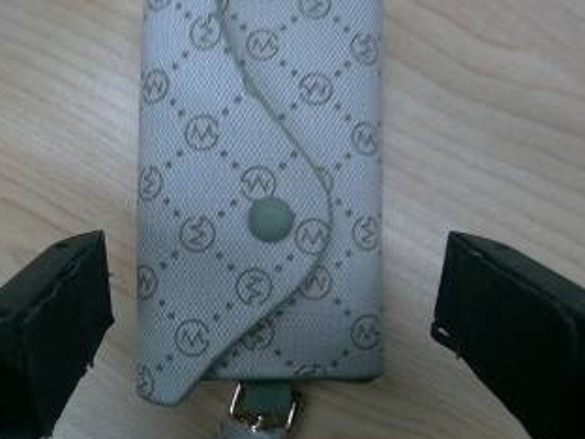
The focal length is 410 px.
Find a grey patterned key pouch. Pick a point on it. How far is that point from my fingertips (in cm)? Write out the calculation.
Where the fingertips would meet: at (269, 248), depth ≈ 11.2 cm
Grey patterned key pouch: at (259, 286), depth ≈ 9.5 cm
Ahead = object depth - fingertip depth = 9.5 - 11.2 = -1.7 cm
Right of the fingertips ≈ -0.4 cm
Down from the fingertips ≈ 0.8 cm
Straight-line distance = √(ahead² + right² + down²) = √((-1.7)² + (-0.4)² + 0.8²) = 1.9 cm
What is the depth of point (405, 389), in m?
0.121
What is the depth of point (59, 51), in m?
0.124
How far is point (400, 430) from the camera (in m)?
0.120
